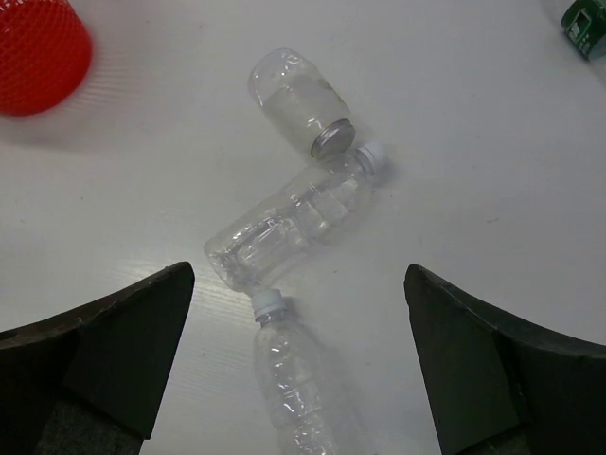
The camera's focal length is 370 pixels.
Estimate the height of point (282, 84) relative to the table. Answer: 57 mm
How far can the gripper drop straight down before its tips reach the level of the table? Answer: 247 mm
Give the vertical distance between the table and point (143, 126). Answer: 0 mm
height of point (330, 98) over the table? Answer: 58 mm
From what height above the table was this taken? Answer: 395 mm
